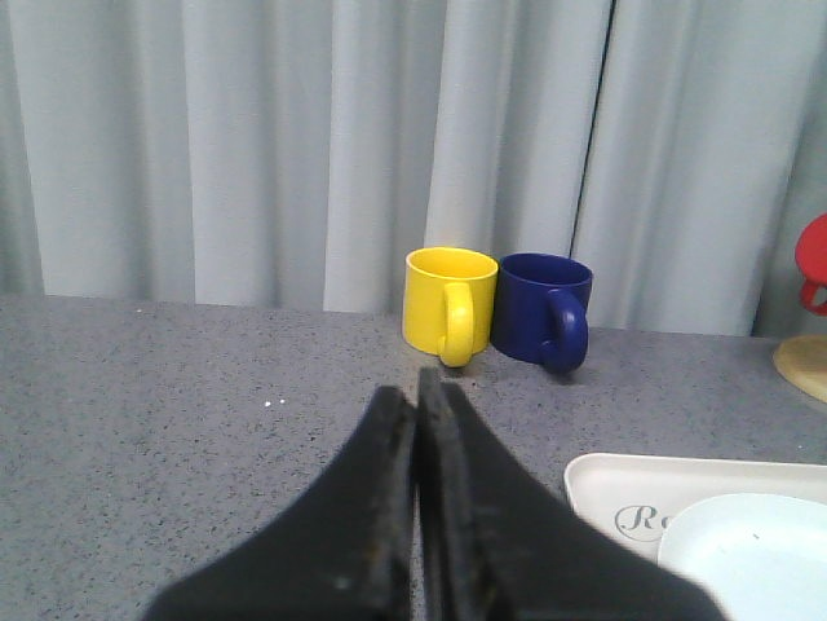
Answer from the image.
the yellow mug at pixel (449, 281) width across: 3.3 inches
